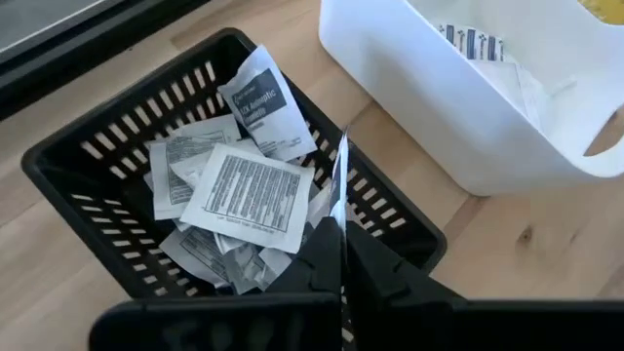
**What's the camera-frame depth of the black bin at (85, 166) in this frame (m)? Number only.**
0.146

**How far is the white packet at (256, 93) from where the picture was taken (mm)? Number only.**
164

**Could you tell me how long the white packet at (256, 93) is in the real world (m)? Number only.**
0.055

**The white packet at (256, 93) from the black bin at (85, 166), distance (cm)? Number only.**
8.8

